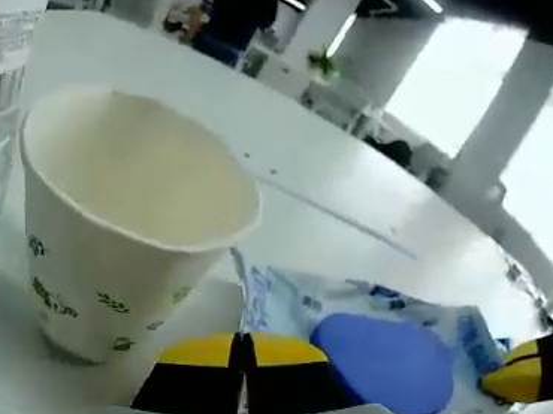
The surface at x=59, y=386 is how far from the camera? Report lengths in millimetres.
Roughly 79mm.
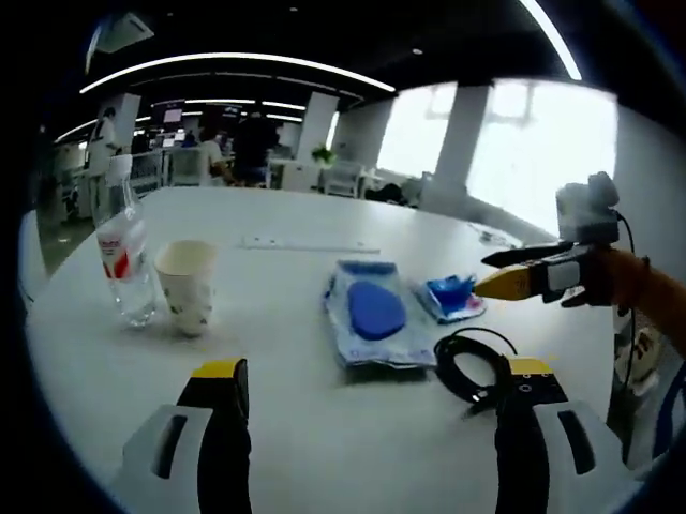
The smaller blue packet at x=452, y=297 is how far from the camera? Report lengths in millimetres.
Roughly 355mm.
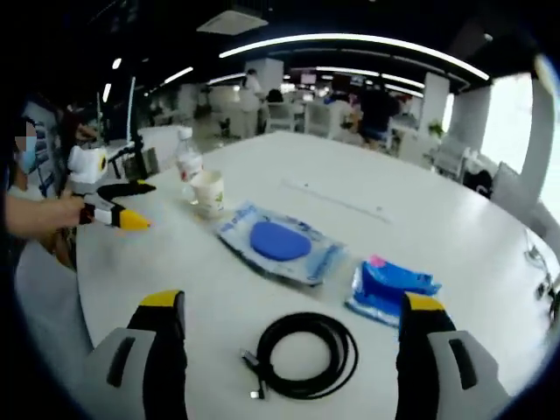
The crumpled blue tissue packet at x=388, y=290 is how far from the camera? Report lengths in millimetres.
Roughly 215mm.
